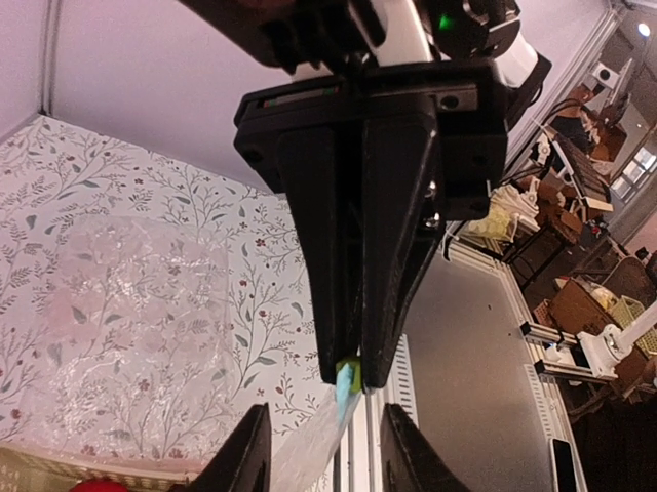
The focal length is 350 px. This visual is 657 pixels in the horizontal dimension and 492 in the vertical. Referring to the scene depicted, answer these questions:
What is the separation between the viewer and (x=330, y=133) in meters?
0.105

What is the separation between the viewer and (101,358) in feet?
1.103

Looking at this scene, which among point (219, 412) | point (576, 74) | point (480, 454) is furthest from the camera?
point (576, 74)

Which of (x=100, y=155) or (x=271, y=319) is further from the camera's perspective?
(x=100, y=155)

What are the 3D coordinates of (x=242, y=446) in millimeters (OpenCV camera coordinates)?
(-19, 47, 69)

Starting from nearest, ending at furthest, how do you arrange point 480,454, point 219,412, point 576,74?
point 219,412 → point 480,454 → point 576,74

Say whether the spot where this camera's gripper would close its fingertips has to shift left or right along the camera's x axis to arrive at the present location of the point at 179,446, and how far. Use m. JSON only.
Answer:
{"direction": "left", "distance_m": 0.158}

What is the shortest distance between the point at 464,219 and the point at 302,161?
0.078 meters

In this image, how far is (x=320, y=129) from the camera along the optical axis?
0.350ft

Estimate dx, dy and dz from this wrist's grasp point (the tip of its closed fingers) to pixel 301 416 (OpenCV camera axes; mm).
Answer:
(-30, 168, 308)

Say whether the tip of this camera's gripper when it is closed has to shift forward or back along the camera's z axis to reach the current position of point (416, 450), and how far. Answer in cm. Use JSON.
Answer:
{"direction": "back", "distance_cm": 2.7}

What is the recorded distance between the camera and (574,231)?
3.678m

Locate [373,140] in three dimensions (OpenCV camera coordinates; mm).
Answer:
(14, -29, 96)

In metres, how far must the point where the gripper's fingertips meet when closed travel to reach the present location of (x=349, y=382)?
0.014

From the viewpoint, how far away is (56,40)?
508 mm

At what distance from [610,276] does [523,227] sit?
68.3cm

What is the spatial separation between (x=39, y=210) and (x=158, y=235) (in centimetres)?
20.7

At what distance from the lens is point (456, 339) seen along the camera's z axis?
24.61 inches

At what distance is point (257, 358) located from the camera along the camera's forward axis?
1.429ft

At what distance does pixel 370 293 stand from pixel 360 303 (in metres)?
0.014

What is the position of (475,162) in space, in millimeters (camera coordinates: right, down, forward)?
(56, -29, 120)

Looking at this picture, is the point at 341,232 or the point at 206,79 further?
the point at 206,79

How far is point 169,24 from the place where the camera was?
0.526m

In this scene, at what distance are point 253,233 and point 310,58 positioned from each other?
53.3cm

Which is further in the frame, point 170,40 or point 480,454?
point 170,40

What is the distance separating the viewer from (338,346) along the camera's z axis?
0.315ft

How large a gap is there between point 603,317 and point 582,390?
37.2 cm
